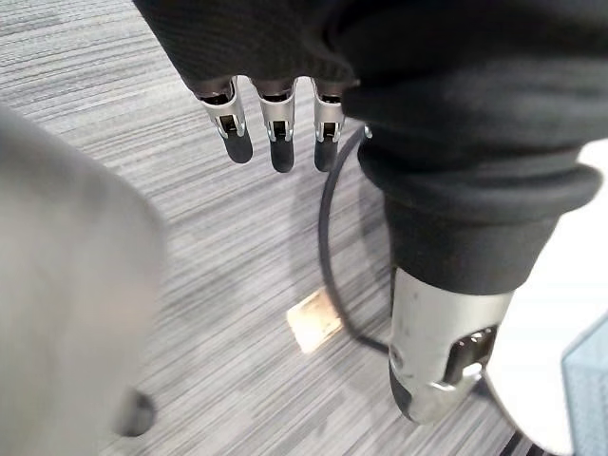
What's the camera depth reading for the surface at (331, 313)? A rough figure will do.
Its depth is about 25 in.
What's the camera depth reading for the grey carpet floor at pixel (237, 248)? A rough figure will do.
Its depth is about 23 in.
What's the camera depth reading for the surface at (244, 308)? A rough figure will do.
Its depth is about 23 in.
What's the camera depth reading for the surface at (223, 229)? A rough figure will do.
Its depth is about 23 in.
What's the camera depth reading for the surface at (161, 344)? A rough figure will do.
Its depth is about 20 in.
What's the camera depth reading for the surface at (404, 285)? A rough figure will do.
Its depth is about 3 in.
